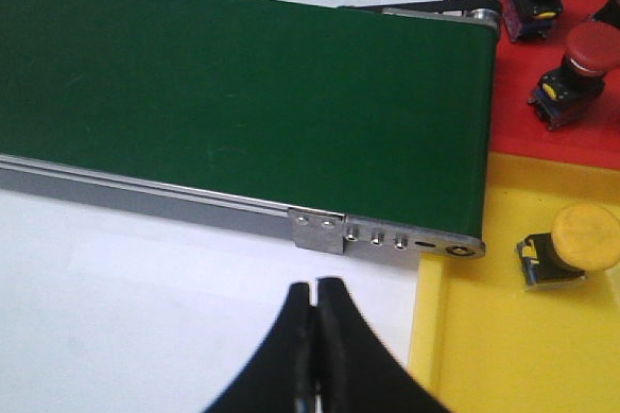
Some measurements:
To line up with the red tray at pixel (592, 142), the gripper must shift right.
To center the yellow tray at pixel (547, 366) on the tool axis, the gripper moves 0.14 metres to the right and 0.15 metres down.
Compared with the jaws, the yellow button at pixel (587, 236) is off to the right.
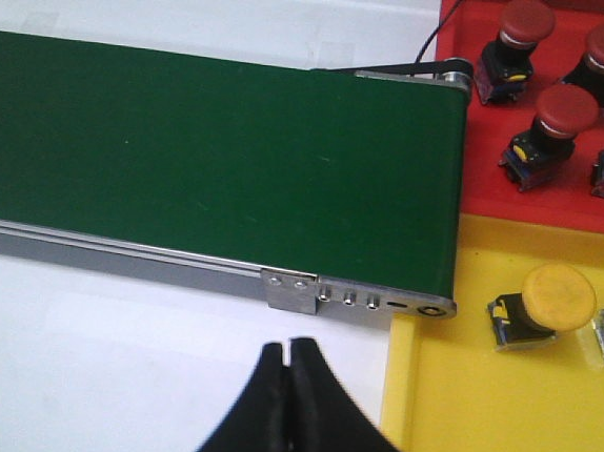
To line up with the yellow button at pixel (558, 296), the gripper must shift right.
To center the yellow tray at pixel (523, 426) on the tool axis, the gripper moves 0.14 metres to the right and 0.15 metres down.
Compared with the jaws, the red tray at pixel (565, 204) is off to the right.
